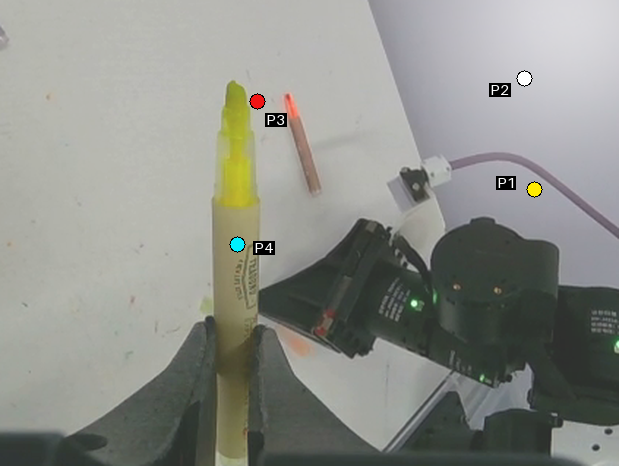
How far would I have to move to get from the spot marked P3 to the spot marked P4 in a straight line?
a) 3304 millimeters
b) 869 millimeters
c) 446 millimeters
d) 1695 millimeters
c

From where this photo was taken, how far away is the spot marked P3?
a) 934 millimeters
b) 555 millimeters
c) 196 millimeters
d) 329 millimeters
b

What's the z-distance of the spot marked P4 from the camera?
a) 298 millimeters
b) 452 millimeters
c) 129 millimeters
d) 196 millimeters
c

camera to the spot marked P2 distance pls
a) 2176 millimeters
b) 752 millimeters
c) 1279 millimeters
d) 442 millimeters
b

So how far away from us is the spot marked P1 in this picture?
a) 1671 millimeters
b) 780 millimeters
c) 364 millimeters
b

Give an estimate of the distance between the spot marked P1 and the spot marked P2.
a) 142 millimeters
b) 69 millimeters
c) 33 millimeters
a

